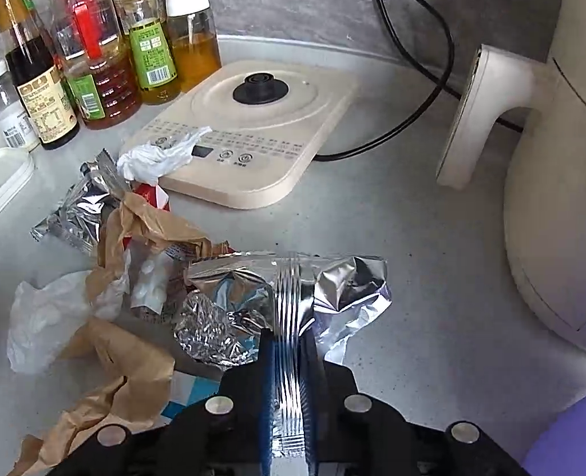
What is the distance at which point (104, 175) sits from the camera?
0.239m

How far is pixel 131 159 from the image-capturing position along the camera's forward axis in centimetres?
22.0

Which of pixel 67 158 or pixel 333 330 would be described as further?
pixel 67 158

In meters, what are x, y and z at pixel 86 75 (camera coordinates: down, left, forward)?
(-0.182, 0.227, 0.310)

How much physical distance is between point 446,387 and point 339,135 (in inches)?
8.87

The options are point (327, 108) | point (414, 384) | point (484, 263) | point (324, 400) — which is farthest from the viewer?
point (327, 108)

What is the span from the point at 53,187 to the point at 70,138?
0.096m

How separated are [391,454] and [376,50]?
37.9cm

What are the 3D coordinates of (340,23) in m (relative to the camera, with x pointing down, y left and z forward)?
(-0.235, -0.053, 0.332)

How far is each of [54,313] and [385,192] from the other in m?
0.256

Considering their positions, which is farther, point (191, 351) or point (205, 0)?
point (205, 0)

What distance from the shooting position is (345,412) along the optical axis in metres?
0.076

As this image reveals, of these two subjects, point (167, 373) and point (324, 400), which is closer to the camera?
point (324, 400)

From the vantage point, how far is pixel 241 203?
0.243 metres

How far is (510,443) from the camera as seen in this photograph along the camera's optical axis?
0.453ft

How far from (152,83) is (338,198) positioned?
0.273 m

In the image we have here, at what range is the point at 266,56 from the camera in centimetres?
38.6

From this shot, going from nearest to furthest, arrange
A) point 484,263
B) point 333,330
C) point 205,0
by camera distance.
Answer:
point 333,330 → point 484,263 → point 205,0

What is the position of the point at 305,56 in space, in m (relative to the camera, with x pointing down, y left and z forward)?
(-0.209, -0.016, 0.368)

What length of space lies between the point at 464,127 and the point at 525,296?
0.118 metres

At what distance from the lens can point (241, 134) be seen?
27.9cm

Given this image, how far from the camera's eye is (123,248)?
0.177 metres

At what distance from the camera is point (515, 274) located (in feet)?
0.668
